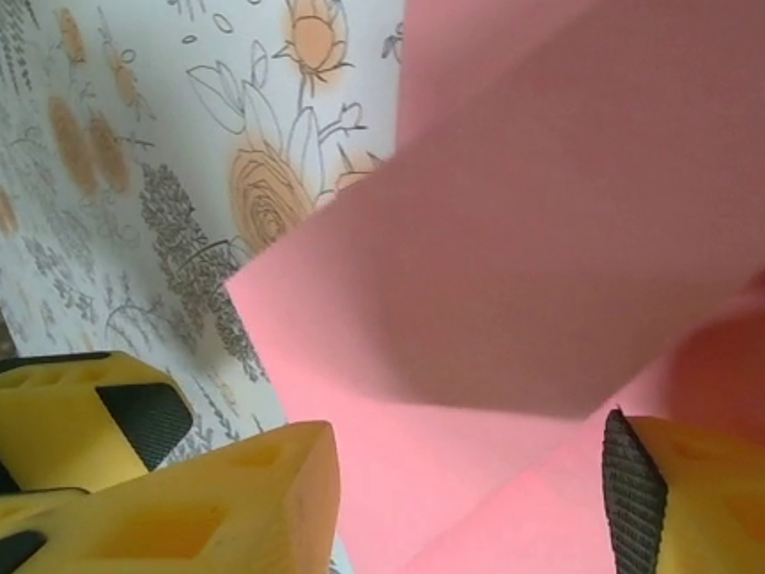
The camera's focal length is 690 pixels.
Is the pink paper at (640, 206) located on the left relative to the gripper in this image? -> no
